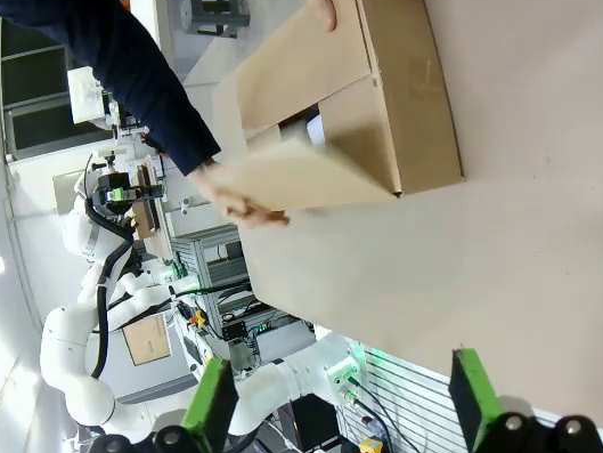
Any idea how far pixel (267,292) is from pixel (500,78)?
A) 1.503 m
B) 0.810 m
B
distance from camera to pixel (500,78)?
A) 0.776 m
B) 0.172 m
C) 0.366 m
C
Which one is farther, camera-wise: pixel (376,235) or pixel (7,116)?
A) pixel (7,116)
B) pixel (376,235)
A
How far away does pixel (267,292) sit from the point where this was shot?
A) 1.050 m
B) 0.478 m
A
Tell me the distance from the viewpoint to pixel (133,378).
A) 4.888 m
B) 3.487 m
A
Checking: how far is pixel (530,131) from my camera right now?
A) 1.340 m
B) 0.353 m
C) 0.550 m
D) 0.859 m
B
